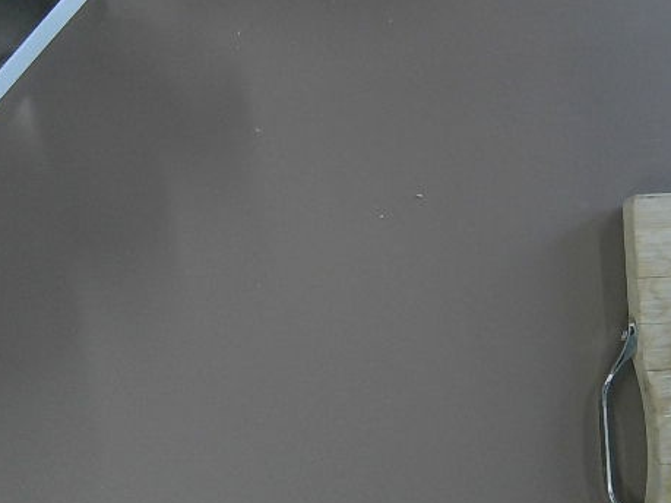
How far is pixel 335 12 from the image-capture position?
36.2 cm

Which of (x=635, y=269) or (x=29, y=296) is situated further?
(x=29, y=296)

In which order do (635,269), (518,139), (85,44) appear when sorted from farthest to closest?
1. (85,44)
2. (518,139)
3. (635,269)

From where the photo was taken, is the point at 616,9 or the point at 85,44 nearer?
the point at 616,9

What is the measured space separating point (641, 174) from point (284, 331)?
0.20 meters

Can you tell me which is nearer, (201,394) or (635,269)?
(635,269)

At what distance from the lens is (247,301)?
35.4 cm

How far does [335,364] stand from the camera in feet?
1.14

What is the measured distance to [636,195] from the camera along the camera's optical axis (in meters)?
0.32

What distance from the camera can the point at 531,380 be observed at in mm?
337

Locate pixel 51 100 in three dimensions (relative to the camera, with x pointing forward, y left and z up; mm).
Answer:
(373, 150, 80)

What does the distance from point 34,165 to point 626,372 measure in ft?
1.06

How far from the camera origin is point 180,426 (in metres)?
0.35

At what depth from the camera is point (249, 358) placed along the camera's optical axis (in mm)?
352

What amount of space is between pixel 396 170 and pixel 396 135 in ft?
0.06

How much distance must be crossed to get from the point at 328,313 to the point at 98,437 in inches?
5.29

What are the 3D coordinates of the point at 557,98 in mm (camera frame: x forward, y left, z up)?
(346, -115, 79)

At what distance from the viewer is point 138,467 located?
1.160ft

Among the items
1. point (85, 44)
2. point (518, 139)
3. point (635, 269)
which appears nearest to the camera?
point (635, 269)

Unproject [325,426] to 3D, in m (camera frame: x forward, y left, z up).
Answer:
(0.345, 0.005, -0.089)

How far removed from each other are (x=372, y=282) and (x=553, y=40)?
15.7 cm

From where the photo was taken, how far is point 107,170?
367mm

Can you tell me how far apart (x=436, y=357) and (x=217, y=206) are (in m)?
0.14
